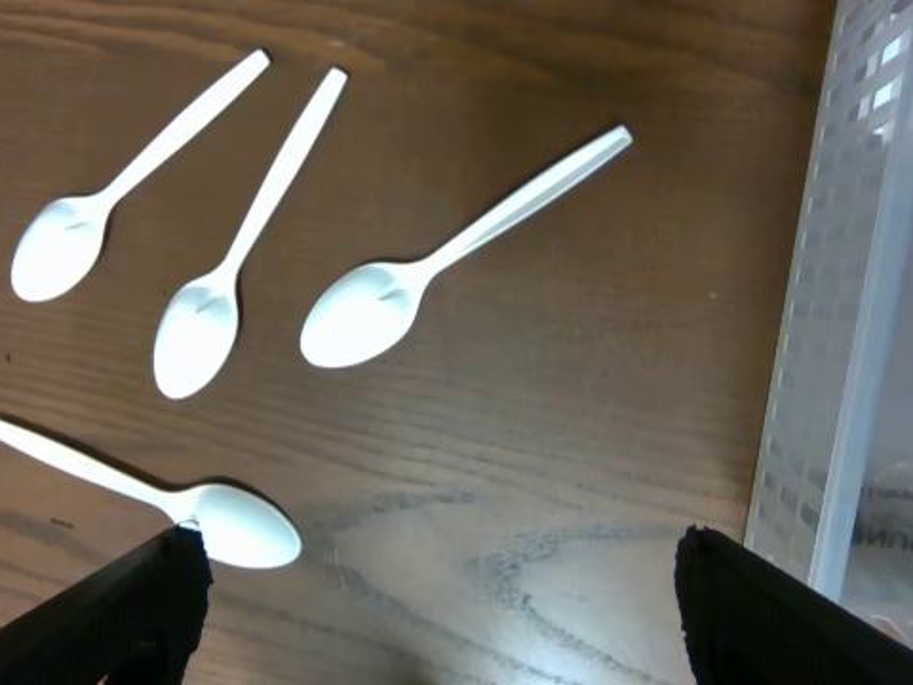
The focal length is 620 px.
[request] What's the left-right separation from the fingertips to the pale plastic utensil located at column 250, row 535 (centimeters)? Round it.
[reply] 9 cm to the left
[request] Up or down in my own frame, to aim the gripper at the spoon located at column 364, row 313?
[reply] Down
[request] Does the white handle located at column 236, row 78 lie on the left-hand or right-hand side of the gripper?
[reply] Left
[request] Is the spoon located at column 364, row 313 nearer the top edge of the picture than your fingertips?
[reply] Yep
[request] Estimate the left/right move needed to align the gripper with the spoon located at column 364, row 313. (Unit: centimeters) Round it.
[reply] 3 cm to the left
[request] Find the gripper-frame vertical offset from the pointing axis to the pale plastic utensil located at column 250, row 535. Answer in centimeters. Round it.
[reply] 14 cm down
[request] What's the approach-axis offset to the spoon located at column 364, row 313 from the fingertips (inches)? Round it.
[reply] 7 in
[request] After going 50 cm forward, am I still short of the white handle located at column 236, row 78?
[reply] Nope
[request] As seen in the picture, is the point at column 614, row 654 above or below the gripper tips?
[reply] Below
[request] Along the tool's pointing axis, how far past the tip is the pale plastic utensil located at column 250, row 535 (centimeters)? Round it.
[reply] 15 cm
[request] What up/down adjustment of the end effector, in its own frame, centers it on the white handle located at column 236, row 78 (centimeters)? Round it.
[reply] 6 cm up
